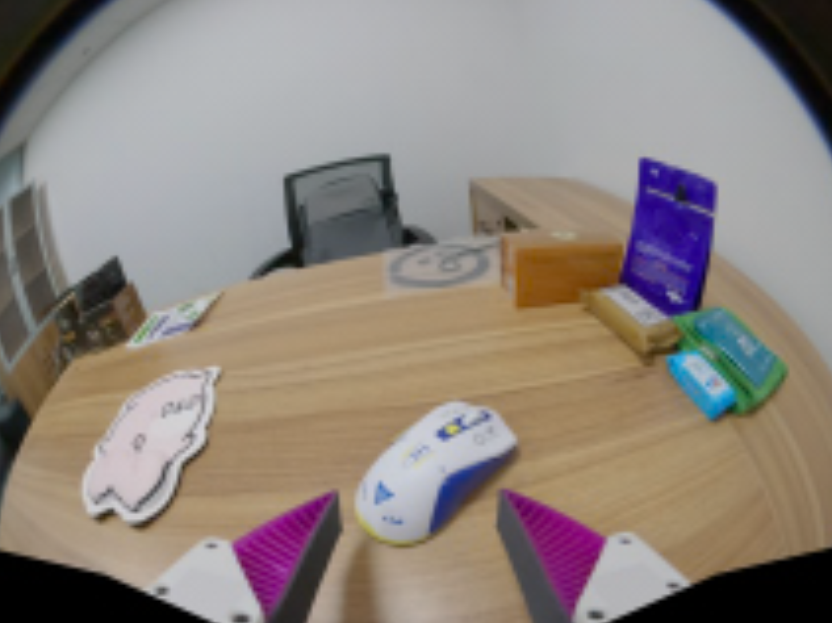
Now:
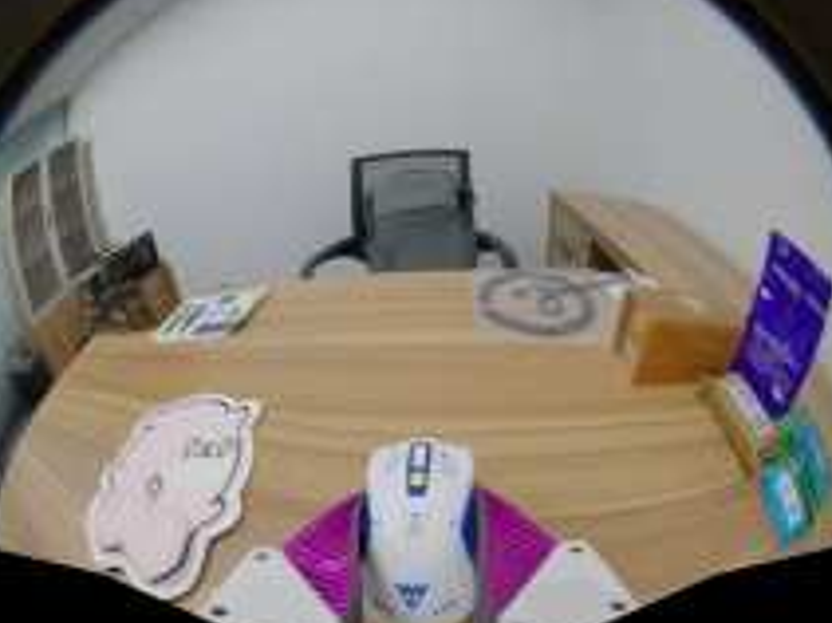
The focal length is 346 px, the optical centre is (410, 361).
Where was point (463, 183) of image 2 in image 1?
[384, 184]
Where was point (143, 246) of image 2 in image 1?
[111, 270]
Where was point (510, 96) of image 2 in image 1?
[426, 98]
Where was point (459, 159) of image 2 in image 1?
[380, 163]
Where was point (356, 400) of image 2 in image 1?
[291, 351]
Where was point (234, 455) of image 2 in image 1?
[200, 404]
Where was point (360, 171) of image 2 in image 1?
[293, 186]
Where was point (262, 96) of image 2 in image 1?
[198, 127]
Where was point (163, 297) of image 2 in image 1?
[132, 313]
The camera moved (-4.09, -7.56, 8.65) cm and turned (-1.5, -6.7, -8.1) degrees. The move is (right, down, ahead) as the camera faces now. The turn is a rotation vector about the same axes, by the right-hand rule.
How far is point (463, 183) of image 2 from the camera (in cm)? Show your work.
Same point in image 1: (384, 184)
Lens distortion: too large to triangulate
Depth ~ 107.3 cm
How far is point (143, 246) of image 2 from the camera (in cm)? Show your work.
Same point in image 1: (111, 270)
Lens distortion: too large to triangulate
Depth ~ 45.9 cm
